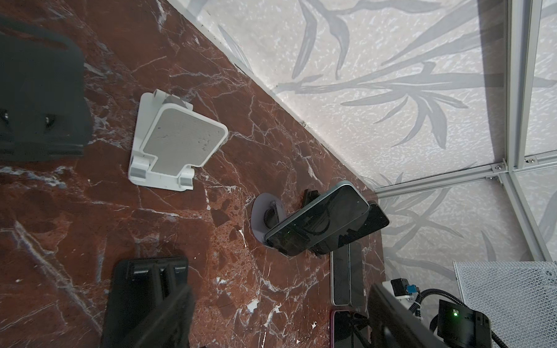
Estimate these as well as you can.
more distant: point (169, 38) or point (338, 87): point (338, 87)
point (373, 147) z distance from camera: 25.0 inches
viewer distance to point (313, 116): 21.6 inches
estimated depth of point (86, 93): 8.7 inches
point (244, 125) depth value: 14.8 inches
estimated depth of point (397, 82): 17.5 inches
